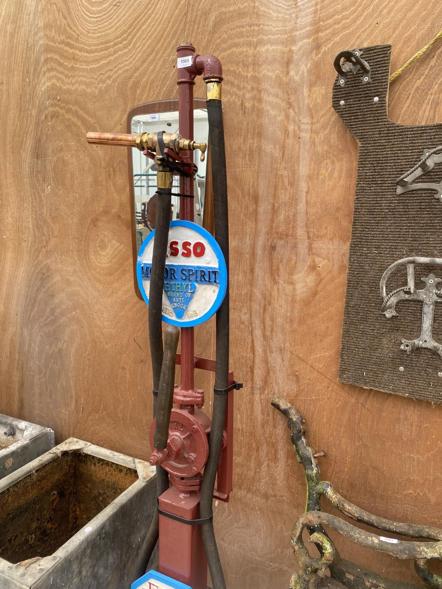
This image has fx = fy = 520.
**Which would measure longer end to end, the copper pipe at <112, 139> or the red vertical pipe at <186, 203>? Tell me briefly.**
The red vertical pipe, I'd say.

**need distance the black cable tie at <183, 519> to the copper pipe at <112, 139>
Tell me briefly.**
My estimate is 0.88m.

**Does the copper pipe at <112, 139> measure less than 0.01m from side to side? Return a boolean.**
False

